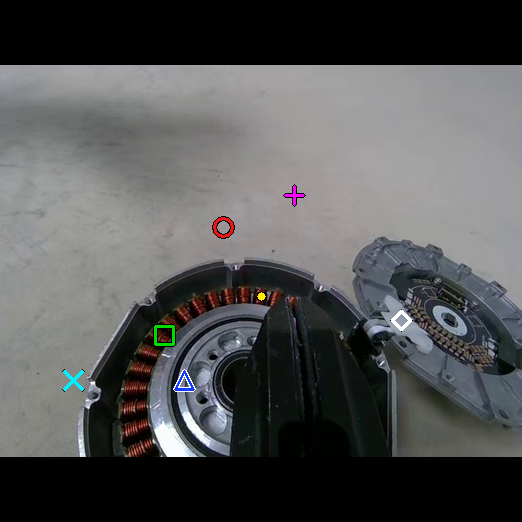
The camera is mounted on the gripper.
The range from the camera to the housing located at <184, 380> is 92 mm.
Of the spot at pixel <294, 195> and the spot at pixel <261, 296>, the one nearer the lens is the spot at pixel <261, 296>.
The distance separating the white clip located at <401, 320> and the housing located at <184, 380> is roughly 71 mm.
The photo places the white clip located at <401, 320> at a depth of 106 mm.
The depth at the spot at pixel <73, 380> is 114 mm.
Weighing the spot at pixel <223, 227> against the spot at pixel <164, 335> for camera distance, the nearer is the spot at pixel <164, 335>.
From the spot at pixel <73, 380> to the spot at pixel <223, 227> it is 96 mm.
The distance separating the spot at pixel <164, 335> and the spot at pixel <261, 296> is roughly 35 mm.
